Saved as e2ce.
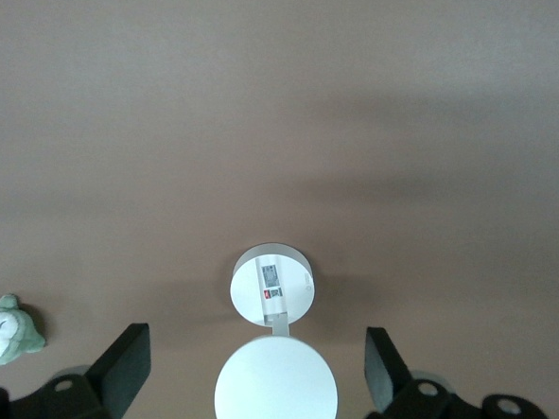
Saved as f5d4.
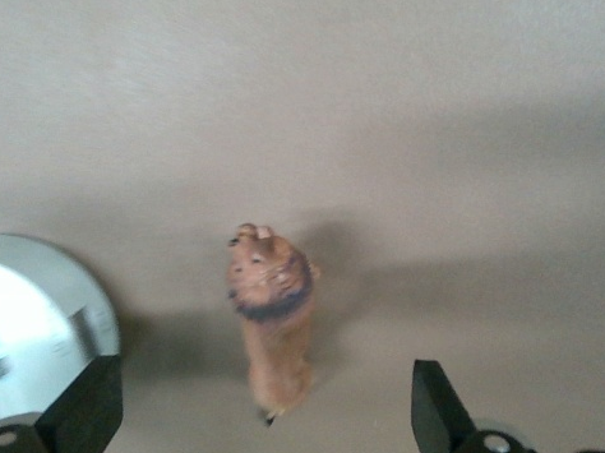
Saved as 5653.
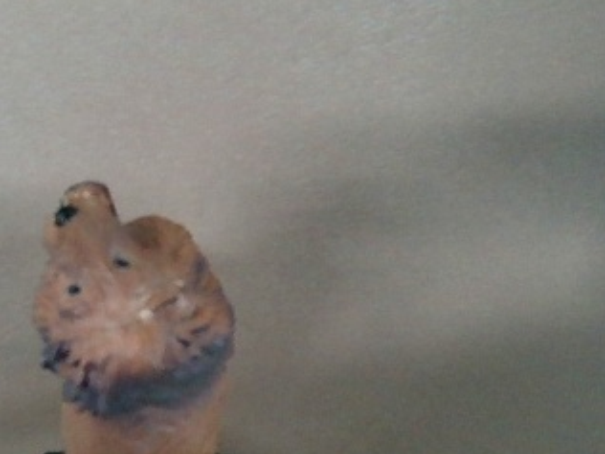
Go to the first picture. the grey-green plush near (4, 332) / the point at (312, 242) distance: 18 inches
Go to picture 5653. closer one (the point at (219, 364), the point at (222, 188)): The point at (219, 364)
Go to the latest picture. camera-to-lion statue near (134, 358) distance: 4 inches
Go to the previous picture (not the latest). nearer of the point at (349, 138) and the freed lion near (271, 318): The freed lion near (271, 318)
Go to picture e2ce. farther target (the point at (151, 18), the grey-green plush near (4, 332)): The grey-green plush near (4, 332)
